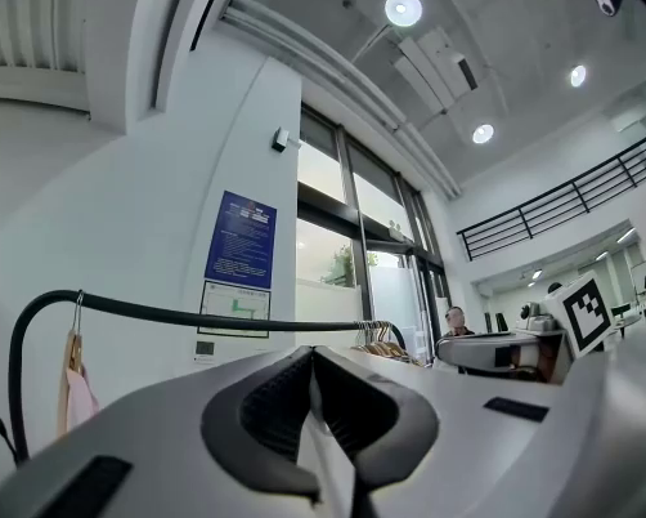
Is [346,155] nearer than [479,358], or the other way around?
[479,358]

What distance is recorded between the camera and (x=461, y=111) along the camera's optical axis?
3389mm

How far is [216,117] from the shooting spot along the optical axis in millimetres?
975

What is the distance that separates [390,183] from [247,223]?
12.266ft

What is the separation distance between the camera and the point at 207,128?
913 millimetres

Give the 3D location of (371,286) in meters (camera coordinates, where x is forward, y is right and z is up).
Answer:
(1.865, 0.469, -0.270)

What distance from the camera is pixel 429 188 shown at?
450.8 cm

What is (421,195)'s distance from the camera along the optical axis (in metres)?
4.61

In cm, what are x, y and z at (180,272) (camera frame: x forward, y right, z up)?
(64.4, -54.7, -5.6)

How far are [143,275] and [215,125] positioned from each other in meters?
0.98

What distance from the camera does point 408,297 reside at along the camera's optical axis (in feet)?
8.27

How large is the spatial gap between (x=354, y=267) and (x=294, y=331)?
1.55m

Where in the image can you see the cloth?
(326, 467)

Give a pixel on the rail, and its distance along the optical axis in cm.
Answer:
[221,321], 34.4 cm

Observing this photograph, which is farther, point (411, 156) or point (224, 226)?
point (411, 156)

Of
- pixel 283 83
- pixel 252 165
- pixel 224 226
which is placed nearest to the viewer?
pixel 224 226

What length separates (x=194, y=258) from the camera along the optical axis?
0.69 m

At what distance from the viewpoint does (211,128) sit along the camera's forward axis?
3.049 feet

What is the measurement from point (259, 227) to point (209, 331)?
0.54 meters
